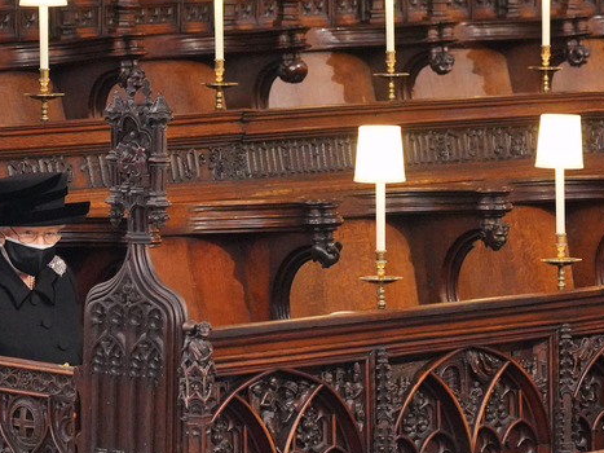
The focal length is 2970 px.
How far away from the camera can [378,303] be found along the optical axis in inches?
382

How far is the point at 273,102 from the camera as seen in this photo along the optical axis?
13.3 metres

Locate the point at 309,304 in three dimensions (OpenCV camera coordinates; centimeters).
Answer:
(3, 30, 1125)

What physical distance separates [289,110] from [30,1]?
1251mm

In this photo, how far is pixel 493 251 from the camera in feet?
39.6

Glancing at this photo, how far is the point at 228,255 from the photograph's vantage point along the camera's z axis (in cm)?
1046

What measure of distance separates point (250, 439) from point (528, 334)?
1.22m

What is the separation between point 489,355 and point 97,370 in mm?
1389

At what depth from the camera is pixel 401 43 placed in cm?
1333

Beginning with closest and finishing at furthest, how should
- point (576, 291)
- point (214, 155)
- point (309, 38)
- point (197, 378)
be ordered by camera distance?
point (197, 378), point (576, 291), point (214, 155), point (309, 38)

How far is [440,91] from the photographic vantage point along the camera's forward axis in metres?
14.2

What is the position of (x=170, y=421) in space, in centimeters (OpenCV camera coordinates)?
(-34, 50, 763)

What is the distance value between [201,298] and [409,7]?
4107 mm

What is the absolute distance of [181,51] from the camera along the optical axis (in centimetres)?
1236

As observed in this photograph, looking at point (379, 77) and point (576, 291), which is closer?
point (576, 291)

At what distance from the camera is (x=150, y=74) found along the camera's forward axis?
1255cm

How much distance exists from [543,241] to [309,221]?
2.14 m

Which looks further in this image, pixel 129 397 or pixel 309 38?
pixel 309 38

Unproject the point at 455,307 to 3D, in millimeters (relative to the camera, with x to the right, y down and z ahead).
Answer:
(444, 233, 8563)

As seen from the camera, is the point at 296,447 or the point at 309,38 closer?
the point at 296,447

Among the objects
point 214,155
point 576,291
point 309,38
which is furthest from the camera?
point 309,38

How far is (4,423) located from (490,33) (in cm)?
612

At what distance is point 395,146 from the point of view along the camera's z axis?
9.81 meters
